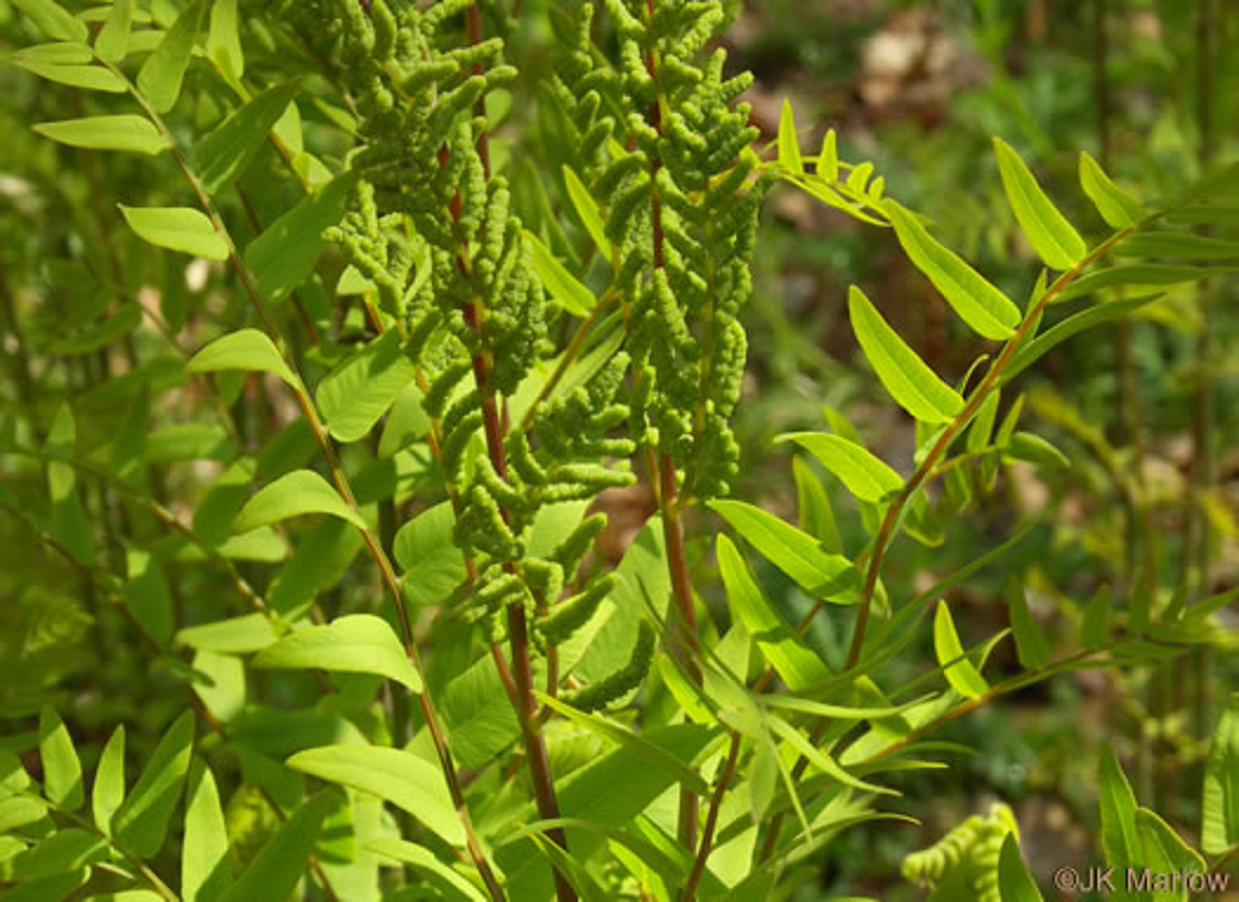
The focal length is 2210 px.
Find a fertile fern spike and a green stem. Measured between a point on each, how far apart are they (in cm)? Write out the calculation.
Fertile fern spike: at (617, 678), depth ≈ 59.9 cm
Green stem: at (956, 428), depth ≈ 62.0 cm
Difference in the image plane ≈ 11.7 cm
Depth difference = 62.0 - 59.9 = 2.1 cm
Total distance = √(difference in the image plane² + depth difference²) = √(11.7² + 2.1²) = 11.9 cm
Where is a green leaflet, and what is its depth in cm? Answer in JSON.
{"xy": [388, 782], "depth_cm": 57.6}
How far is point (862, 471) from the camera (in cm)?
63.6
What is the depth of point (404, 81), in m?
0.555
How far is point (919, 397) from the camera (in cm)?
62.7
